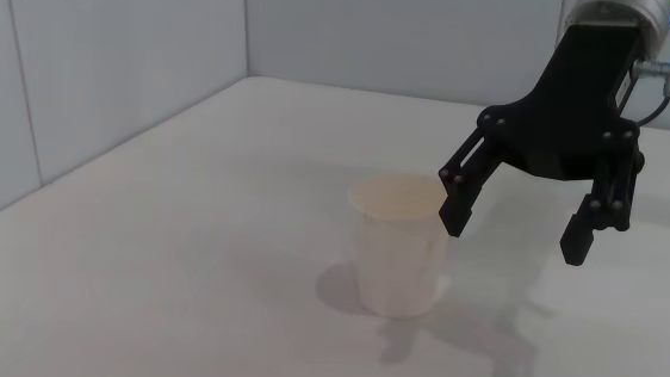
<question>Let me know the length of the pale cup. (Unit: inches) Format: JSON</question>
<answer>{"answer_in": 3.8}</answer>
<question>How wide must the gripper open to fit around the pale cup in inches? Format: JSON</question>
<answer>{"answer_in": 2.4}</answer>
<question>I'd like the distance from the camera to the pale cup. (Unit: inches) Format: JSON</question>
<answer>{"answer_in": 17.8}</answer>
